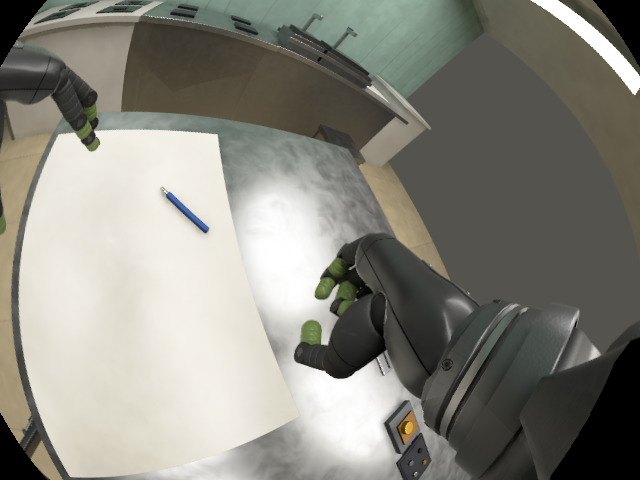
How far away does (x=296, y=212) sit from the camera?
52.5 centimetres

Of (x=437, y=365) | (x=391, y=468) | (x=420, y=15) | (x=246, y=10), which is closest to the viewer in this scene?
(x=437, y=365)

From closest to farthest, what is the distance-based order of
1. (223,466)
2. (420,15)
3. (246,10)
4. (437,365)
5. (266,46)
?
1. (437,365)
2. (223,466)
3. (266,46)
4. (246,10)
5. (420,15)

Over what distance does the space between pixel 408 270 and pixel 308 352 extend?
3.39 inches

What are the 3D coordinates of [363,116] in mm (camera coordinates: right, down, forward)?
(499, -1418, 2208)

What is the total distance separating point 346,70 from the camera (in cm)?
160.9

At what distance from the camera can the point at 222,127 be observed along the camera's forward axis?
50.9 centimetres

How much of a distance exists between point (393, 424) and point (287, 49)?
208.4 cm

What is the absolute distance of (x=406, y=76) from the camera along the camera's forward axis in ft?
8.40

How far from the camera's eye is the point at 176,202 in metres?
0.32

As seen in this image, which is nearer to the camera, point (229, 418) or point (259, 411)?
point (229, 418)

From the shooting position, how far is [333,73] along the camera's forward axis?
1533 millimetres

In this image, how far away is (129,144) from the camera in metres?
0.30

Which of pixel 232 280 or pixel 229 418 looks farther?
pixel 232 280

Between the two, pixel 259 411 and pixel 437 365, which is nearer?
pixel 437 365

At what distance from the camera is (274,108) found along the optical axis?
5.669 feet

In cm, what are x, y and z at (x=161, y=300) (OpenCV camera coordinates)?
(-22.8, 8.7, 24.9)

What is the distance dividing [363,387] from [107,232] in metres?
0.57

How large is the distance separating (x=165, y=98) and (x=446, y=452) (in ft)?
8.37

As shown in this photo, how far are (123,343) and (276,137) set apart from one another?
65.0cm

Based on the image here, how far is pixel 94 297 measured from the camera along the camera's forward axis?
0.18m

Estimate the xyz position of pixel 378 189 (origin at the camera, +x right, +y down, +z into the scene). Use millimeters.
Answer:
(841, -726, 3017)

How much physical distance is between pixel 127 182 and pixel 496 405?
48.1cm
